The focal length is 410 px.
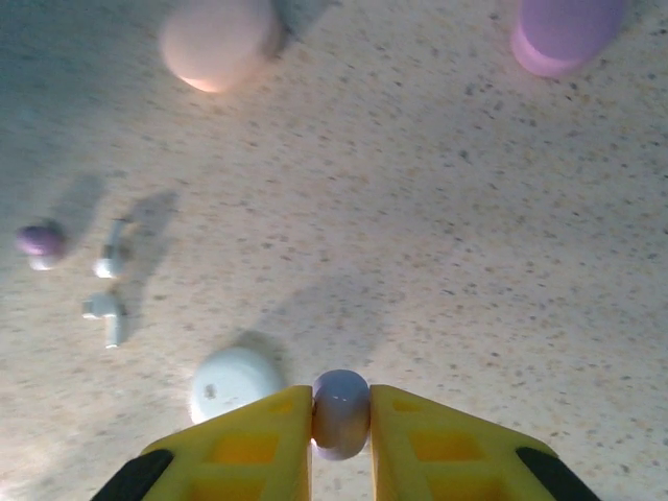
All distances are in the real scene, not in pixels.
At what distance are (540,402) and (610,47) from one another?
0.172 meters

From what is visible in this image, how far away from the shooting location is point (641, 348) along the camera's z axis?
191mm

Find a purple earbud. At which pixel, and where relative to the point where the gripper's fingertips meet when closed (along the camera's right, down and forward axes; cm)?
(341, 415), offset (0.0, 0.0, -0.5)

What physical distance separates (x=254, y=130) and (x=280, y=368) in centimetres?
12.9

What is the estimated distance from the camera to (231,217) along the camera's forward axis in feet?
0.729

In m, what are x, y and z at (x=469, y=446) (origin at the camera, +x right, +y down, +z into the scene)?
(0.022, 0.032, 0.068)

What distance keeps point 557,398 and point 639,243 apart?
8.3cm

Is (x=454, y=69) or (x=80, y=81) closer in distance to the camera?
(x=454, y=69)

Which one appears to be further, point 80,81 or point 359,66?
point 80,81

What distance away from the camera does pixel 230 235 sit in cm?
22.3

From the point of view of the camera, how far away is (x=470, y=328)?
0.669 ft

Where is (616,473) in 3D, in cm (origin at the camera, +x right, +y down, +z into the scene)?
(13.5, 10.5, 19.5)

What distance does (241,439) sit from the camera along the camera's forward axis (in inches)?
2.81

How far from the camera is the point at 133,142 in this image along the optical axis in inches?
9.07

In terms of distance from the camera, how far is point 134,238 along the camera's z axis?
232mm

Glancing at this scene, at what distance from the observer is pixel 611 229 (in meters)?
0.192

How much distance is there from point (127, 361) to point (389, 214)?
0.564 ft
